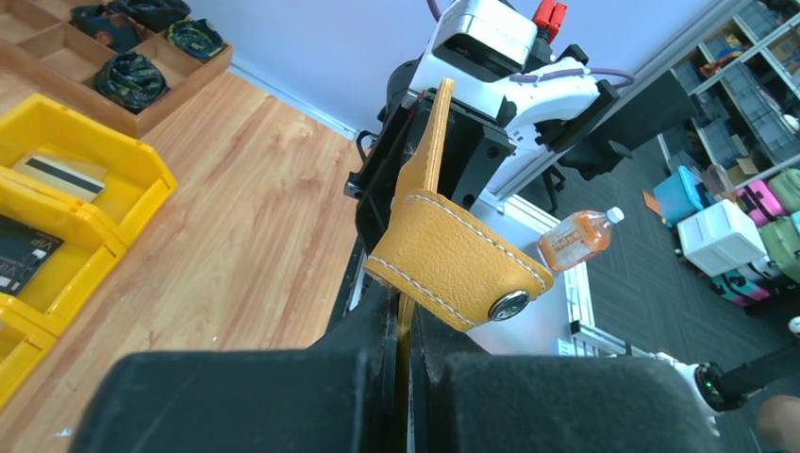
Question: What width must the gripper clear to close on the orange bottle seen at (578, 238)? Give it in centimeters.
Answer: about 9.9 cm

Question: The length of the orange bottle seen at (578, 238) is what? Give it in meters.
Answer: about 0.200 m

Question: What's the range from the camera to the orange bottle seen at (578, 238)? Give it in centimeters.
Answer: about 89.6 cm

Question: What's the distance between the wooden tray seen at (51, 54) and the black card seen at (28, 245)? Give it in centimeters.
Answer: about 33.0 cm

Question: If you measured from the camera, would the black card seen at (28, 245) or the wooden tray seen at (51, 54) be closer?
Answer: the black card

